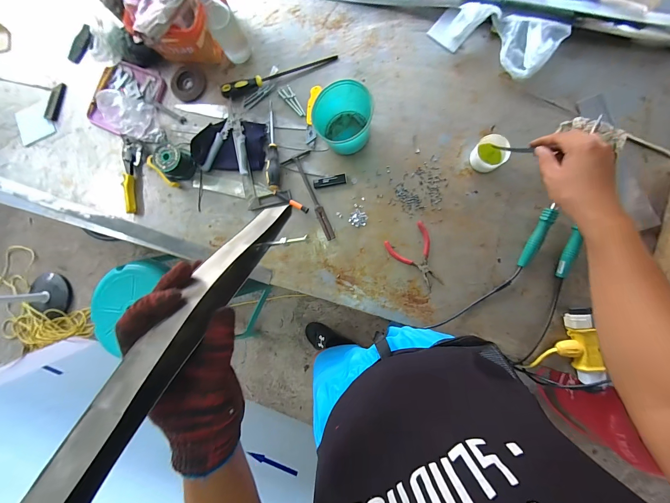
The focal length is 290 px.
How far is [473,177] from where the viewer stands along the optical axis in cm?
65.0

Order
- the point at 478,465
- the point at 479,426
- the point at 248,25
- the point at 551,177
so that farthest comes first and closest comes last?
1. the point at 248,25
2. the point at 551,177
3. the point at 479,426
4. the point at 478,465

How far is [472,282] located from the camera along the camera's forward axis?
2.107 ft

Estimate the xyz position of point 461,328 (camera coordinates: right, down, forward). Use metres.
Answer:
(0.283, 0.172, 0.644)

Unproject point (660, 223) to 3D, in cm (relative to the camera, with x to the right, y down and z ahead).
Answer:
(67.0, -5.8, 59.1)

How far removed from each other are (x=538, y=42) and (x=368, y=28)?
1.224 ft

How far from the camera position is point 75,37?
2.745ft

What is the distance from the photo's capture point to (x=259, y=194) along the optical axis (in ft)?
2.345

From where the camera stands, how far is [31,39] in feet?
2.809

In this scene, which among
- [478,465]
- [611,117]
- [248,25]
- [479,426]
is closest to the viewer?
[478,465]

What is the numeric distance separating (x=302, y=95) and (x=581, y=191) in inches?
24.24

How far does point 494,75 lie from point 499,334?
576mm

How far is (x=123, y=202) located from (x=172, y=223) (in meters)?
0.153

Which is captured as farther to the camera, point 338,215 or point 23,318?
point 23,318

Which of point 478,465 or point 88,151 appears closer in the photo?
point 478,465

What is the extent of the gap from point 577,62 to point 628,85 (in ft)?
0.383

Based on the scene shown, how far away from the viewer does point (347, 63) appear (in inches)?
27.83

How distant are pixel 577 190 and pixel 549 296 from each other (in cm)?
33.8

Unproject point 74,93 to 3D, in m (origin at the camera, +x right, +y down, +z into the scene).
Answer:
(-0.730, -0.443, 0.808)

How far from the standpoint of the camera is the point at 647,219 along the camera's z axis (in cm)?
60.5

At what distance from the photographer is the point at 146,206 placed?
2.521ft

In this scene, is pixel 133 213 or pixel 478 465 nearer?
pixel 478 465

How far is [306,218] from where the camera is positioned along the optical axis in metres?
0.709
